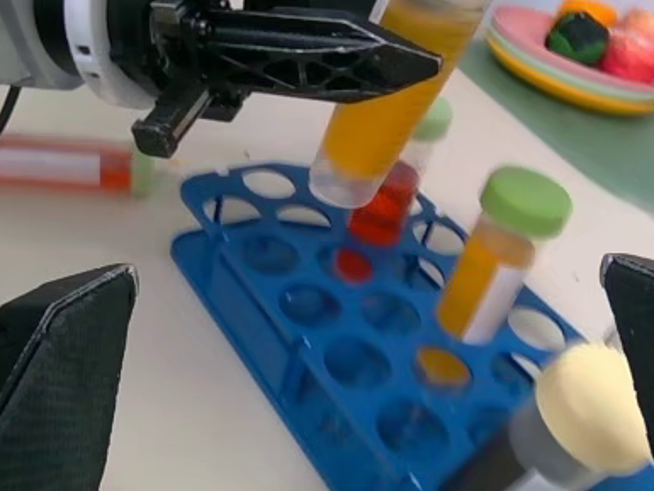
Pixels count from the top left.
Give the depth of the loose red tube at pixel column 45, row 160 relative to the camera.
About 35.6 cm from the camera.
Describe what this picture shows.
A black robotic gripper holds an orange tube above a blue rack with other capped tubes on a white table, with a red tube lying to the left and stacked colorful plates in the background.
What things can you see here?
There is a blue rack, several capped tubes with orange or red contents, a black gripper, and stacked plates holding colorful round items.
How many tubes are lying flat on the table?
One tube
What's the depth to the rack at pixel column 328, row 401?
About 27.3 cm from the camera.
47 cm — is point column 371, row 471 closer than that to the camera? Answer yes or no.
yes
